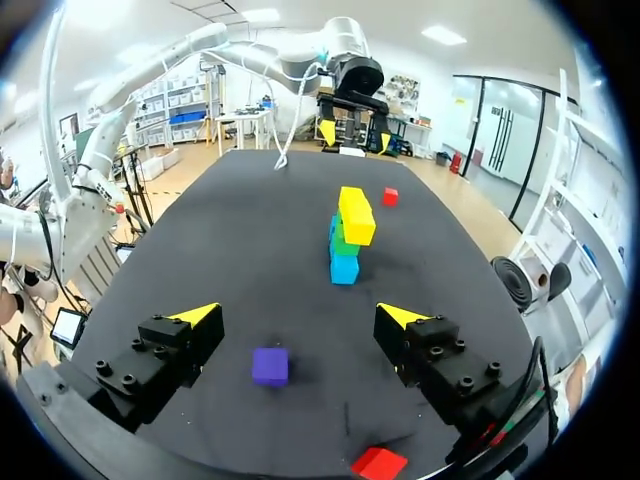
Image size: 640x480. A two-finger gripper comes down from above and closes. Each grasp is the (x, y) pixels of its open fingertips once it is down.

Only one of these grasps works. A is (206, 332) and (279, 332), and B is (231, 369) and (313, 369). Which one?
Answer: B

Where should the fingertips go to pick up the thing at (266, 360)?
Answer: [[245, 368], [299, 371]]

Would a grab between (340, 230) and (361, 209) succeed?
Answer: No

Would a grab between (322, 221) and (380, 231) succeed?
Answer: Yes

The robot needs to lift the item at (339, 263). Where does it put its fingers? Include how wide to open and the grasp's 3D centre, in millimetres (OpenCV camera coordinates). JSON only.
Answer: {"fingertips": [[324, 219], [378, 228]], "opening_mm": 73, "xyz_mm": [61, -12, 274]}

